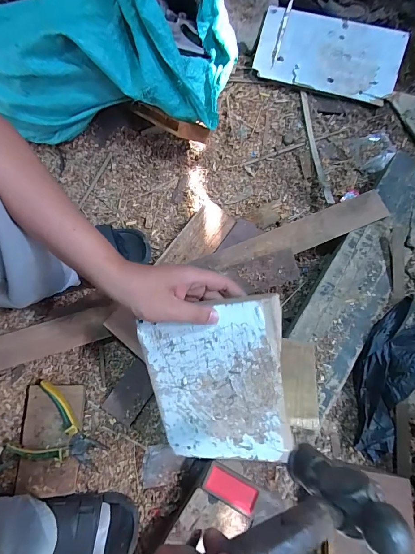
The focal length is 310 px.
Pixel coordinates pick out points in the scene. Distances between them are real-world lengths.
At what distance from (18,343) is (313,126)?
2.666 ft

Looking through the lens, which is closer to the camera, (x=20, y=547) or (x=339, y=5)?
(x=20, y=547)

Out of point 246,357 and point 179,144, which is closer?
point 246,357

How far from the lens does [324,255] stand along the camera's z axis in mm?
665

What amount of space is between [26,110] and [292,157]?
1.960 ft

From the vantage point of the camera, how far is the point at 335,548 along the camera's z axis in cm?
46.3

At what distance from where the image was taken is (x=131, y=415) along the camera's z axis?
21.21 inches

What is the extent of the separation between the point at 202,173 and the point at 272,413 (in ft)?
1.797

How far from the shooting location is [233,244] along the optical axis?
62.0cm

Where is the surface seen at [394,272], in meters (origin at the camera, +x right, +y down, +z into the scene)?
(0.339, -0.007, 0.586)

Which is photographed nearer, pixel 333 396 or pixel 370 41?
pixel 333 396

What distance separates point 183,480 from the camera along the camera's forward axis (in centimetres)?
51.5

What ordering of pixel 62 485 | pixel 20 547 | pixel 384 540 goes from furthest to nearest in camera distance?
pixel 62 485 → pixel 20 547 → pixel 384 540

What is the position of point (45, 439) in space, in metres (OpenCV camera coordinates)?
(-0.279, 0.280, 0.524)

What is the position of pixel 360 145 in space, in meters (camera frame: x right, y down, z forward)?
(0.360, -0.311, 0.760)

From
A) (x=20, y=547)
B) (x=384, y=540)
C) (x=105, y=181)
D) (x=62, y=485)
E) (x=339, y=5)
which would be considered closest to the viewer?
(x=384, y=540)

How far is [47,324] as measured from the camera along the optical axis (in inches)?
22.00

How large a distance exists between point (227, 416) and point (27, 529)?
0.293 meters

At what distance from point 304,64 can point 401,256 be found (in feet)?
1.744

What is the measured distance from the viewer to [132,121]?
0.751 m

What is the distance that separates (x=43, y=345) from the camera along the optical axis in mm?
555

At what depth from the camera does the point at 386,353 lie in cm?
55.6

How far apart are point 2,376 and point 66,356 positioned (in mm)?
121
